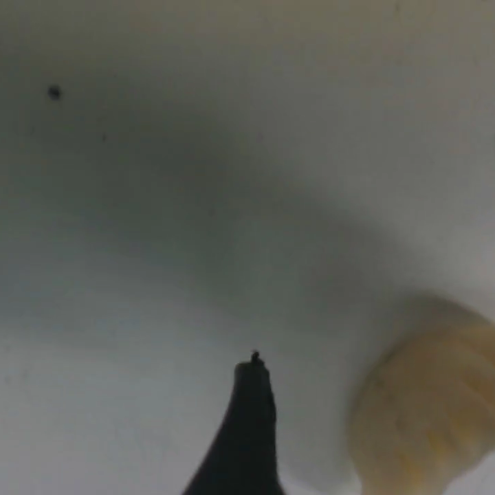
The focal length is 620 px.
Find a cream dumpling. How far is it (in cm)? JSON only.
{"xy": [448, 405], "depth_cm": 13.0}
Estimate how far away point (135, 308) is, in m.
0.15
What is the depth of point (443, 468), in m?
0.13
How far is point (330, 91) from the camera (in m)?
0.14
